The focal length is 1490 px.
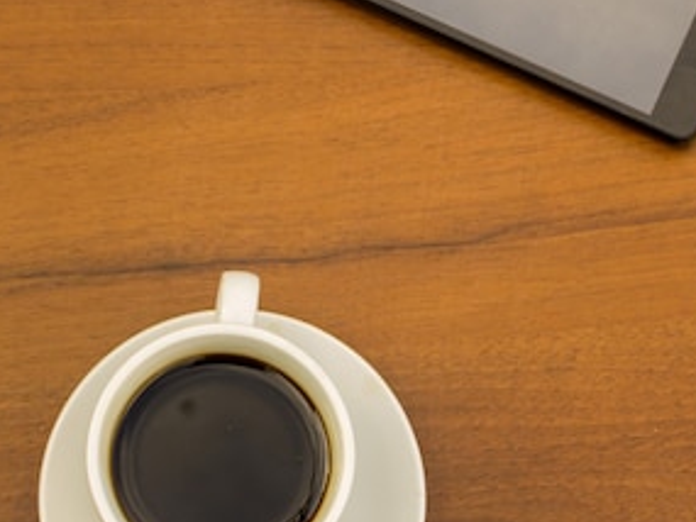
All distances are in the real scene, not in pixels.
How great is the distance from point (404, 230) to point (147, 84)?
0.36 feet

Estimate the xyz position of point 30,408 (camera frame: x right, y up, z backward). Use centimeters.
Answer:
(-11, -5, -51)

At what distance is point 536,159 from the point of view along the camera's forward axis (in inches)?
21.3

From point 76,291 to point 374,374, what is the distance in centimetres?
11

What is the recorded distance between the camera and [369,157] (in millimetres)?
539

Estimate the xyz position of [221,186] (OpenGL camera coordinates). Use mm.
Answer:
(-45, 27, -533)

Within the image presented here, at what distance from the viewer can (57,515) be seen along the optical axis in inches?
19.4

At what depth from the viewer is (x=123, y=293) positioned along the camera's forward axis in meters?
0.52

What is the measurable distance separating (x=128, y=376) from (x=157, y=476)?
0.12 feet

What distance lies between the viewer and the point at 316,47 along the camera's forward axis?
550mm

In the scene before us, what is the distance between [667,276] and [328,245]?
0.12m

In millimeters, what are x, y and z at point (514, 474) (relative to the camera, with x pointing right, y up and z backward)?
(57, -73, -514)

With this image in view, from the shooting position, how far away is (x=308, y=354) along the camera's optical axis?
493 mm

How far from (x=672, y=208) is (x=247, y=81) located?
161 millimetres

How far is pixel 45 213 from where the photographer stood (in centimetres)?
53

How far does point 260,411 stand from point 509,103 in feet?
0.49

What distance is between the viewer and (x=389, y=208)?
53 centimetres

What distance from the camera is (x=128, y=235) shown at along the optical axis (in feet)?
1.73
